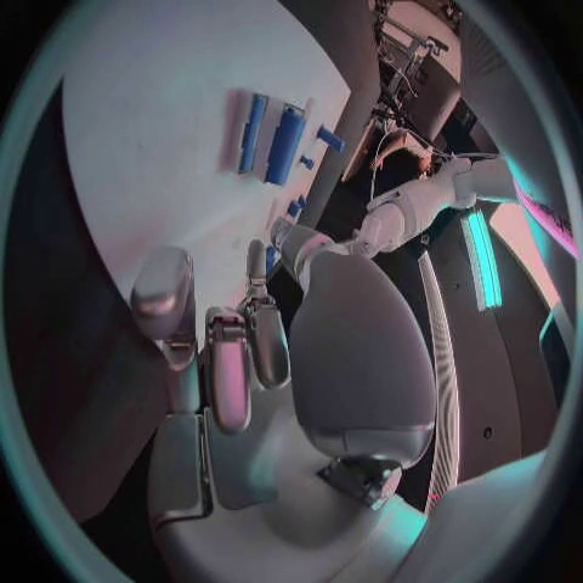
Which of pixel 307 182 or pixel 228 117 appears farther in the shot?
pixel 307 182

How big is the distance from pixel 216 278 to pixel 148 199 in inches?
5.34

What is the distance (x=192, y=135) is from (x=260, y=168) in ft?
0.244

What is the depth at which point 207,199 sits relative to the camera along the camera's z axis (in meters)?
0.121

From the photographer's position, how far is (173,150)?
0.071m

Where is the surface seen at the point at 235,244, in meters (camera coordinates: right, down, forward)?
(-0.070, -0.048, 0.205)

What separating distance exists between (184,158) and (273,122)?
7.8 cm

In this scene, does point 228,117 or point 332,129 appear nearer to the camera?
point 228,117

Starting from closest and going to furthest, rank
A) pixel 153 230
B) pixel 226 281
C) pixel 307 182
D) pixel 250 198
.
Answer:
pixel 153 230, pixel 250 198, pixel 226 281, pixel 307 182

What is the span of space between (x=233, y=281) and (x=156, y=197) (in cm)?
18.9

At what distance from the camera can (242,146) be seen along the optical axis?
0.112m

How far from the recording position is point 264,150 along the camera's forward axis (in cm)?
12.8

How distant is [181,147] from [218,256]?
0.383ft

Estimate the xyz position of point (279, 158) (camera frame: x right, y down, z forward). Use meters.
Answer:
(-0.008, -0.101, 0.137)

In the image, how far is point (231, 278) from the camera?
9.77 inches

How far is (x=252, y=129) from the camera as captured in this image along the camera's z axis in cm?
10.2

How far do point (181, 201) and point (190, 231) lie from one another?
0.027 meters

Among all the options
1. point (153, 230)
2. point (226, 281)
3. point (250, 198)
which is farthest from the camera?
point (226, 281)

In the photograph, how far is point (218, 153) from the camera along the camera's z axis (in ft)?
0.337

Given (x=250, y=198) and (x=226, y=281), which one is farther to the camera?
(x=226, y=281)

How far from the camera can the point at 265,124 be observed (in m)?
0.108

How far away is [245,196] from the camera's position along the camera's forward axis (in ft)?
0.550

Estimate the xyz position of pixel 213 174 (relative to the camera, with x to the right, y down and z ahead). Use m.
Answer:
(-0.060, -0.075, 0.111)
